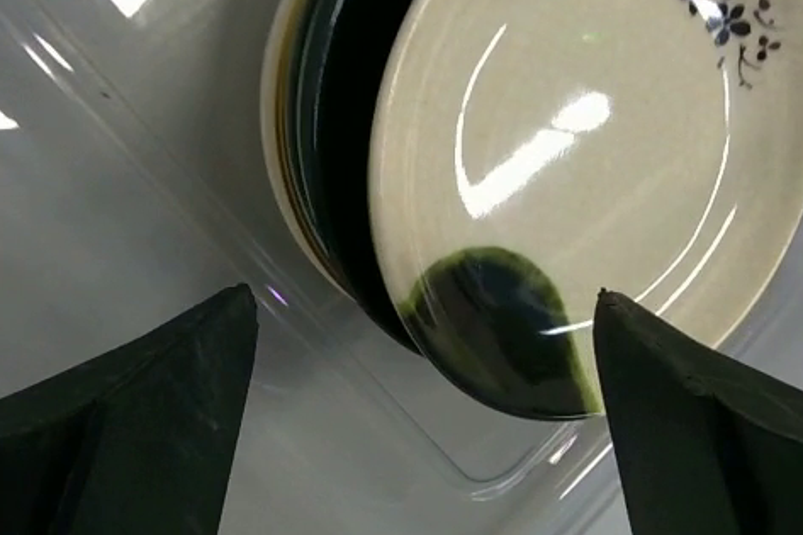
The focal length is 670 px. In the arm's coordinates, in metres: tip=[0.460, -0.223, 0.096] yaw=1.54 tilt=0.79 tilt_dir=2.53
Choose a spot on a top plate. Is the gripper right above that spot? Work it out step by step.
Top plate: pixel (588, 121)
Where the gripper would land: (402, 289)
Error right in the image ≈ 0.057 m
Error up in the image ≈ 0.037 m
Image right, in the arm's axes = (cos(yaw), sin(yaw)) = (cos(1.54), sin(1.54)) = (0.031, 1.000)
Image up, in the arm's axes = (-sin(yaw), cos(yaw)) = (-1.000, 0.031)
Move = error right · image right + error up · image up = 0.057 · (0.031, 1.000) + 0.037 · (-1.000, 0.031) = (-0.035, 0.058) m
New position = tip + move = (0.460, -0.223) + (-0.035, 0.058) = (0.425, -0.165) m
Distance to move = √((-0.035)² + 0.058²) = 0.068 m
Lined up (within 0.02 m)? 0.068 ≥ 0.02, so no
